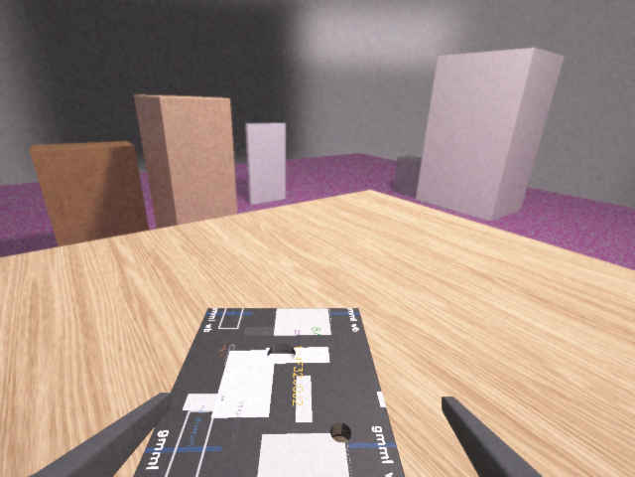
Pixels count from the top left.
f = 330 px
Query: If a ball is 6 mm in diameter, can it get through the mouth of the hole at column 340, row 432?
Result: yes
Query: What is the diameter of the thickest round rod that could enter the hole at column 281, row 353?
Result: 15 mm
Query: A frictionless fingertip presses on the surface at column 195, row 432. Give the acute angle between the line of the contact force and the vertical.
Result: 0°
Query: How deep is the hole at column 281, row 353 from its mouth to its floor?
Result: 4 mm
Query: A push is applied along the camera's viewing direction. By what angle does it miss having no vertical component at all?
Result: 23°
